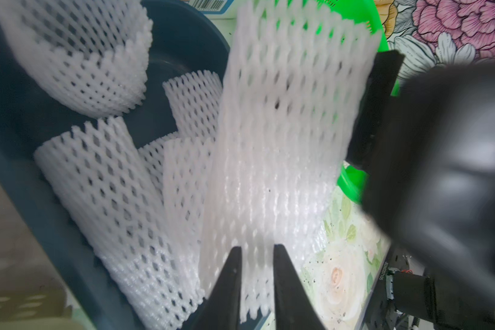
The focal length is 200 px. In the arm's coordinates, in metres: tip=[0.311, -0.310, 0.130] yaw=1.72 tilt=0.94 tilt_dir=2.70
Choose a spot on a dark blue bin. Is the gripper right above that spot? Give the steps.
Dark blue bin: at (22, 117)
Where the gripper would land: (244, 252)
Gap right in the image ≈ -0.117 m
Gap up in the image ≈ 0.079 m
Image right, in the arm's axes = (cos(yaw), sin(yaw)) = (cos(1.72), sin(1.72)) = (-0.149, 0.989)
Image up, in the arm's axes = (-sin(yaw), cos(yaw)) = (-0.989, -0.149)
Move = gap right × image right + gap up × image up = -0.117 × (-0.149, 0.989) + 0.079 × (-0.989, -0.149) = (-0.061, -0.127) m
Goal = tip + move = (0.311, -0.310) + (-0.061, -0.127) = (0.250, -0.437) m
Length of the move = √((-0.061)² + (-0.127)²) = 0.141 m
Lined up (within 0.02 m)? 0.141 ≥ 0.02, so no
